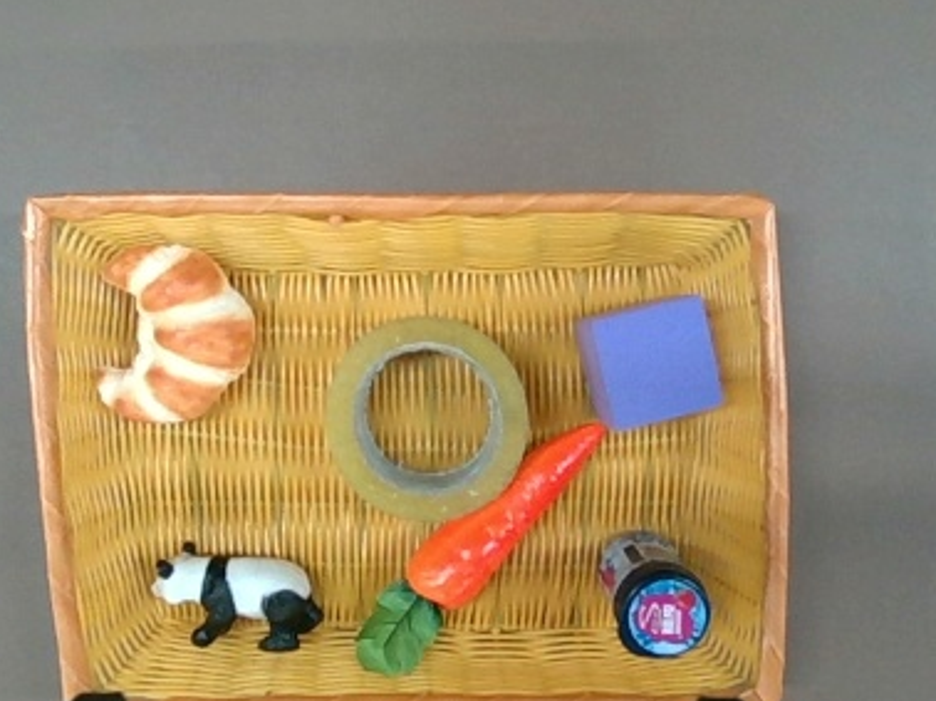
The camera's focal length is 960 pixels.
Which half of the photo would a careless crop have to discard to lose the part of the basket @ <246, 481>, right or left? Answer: Left
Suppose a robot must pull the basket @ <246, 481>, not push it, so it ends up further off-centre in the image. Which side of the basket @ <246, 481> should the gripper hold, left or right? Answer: Left
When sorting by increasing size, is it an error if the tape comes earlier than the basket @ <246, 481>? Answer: No
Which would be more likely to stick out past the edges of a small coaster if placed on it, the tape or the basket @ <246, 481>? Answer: The basket
